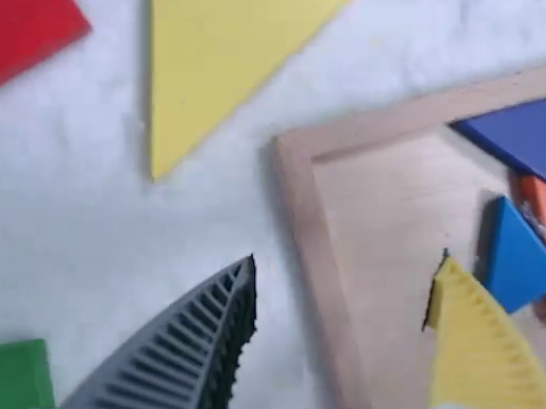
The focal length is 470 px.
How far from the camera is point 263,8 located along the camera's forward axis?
5.66 inches

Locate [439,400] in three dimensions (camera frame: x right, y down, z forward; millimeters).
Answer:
(28, 33, 80)

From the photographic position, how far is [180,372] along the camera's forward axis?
8.9 centimetres

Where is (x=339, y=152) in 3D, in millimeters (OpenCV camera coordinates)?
(22, -17, 157)

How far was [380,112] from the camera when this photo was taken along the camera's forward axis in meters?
0.151

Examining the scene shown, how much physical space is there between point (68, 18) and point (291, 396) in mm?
138

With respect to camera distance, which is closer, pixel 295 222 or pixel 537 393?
pixel 537 393

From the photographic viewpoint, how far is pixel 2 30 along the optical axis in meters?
0.136

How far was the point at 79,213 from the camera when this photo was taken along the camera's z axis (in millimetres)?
149

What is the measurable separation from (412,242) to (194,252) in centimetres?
7.4

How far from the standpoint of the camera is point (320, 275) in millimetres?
154

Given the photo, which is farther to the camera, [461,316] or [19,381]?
[19,381]

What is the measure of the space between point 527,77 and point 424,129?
0.127 feet

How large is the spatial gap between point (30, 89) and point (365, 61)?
106mm

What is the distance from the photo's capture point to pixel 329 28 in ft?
0.511

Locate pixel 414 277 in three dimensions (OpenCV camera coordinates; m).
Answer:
(0.049, 0.025, 0.164)

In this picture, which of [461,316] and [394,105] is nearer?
[461,316]

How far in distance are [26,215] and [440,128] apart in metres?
0.136

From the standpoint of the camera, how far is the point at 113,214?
15.1cm

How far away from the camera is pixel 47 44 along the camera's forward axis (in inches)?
5.44

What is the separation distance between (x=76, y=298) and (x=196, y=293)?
0.063m
